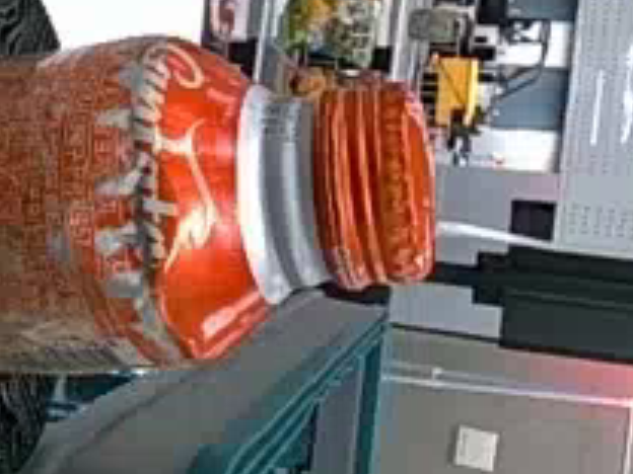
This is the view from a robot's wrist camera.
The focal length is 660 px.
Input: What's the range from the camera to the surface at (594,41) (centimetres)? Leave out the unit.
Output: 138.6
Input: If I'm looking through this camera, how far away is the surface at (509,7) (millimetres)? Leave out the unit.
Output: 8490
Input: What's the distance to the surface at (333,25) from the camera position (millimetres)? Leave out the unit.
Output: 1448
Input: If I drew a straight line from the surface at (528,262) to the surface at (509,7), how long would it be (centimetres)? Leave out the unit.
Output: 797.3
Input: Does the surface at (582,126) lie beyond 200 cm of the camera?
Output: No.
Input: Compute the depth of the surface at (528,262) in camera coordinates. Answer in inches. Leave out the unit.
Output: 55.3
